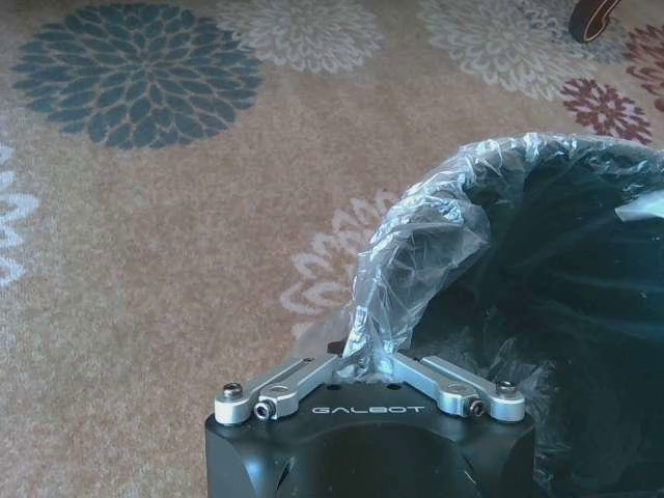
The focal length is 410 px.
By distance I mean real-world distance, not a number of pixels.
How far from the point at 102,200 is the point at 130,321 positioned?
17.9 cm

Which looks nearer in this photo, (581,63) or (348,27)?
(348,27)

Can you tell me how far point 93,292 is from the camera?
47.4cm

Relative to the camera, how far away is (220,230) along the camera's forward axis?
0.548m

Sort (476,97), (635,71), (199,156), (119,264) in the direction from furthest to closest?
(635,71), (476,97), (199,156), (119,264)

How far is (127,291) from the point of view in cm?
48.3

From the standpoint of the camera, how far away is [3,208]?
504mm

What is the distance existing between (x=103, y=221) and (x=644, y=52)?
1.327 metres

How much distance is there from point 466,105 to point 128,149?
0.611 meters

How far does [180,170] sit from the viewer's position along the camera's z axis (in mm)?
585

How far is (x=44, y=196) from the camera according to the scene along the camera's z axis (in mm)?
523

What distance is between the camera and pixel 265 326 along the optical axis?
1.618ft

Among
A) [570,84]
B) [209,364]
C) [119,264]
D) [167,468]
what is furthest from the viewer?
[570,84]

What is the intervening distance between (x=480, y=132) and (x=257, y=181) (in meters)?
0.436

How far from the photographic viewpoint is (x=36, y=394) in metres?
0.410

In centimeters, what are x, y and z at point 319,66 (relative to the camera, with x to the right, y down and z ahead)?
(-2.8, -35.4, 76.7)

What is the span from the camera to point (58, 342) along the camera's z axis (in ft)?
1.441

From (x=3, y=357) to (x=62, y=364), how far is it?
5.8cm

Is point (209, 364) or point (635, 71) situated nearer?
point (209, 364)

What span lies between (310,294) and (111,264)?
0.808ft

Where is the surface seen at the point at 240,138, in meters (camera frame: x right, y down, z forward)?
(-0.146, -0.182, 0.638)

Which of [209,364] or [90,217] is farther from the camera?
[90,217]

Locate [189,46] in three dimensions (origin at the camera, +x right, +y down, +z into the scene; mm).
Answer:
(-259, -374, 727)
